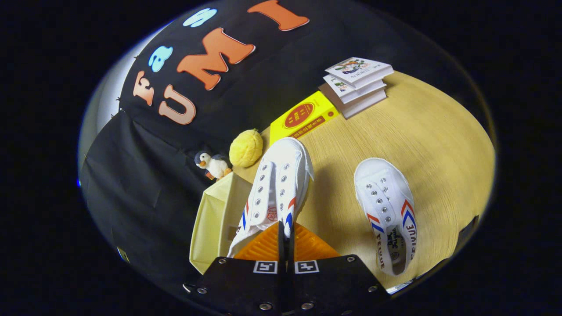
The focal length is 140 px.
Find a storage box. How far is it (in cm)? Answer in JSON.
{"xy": [217, 203], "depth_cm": 39.4}
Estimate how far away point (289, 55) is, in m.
0.469
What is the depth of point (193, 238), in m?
0.273
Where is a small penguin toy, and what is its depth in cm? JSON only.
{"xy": [213, 163], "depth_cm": 69.1}
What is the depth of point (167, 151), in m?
0.899
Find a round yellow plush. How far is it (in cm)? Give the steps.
Position in the image: (246, 146)
Edges: (230, 148), (262, 148)
Size in pixels = 262 - 230 = 32 px
True size: about 13.0 cm
Distance = focal length * true size / size in pixels = 140 * 13.0 / 32 = 56.9 cm
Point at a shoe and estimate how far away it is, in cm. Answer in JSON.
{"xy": [268, 193], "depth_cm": 15.8}
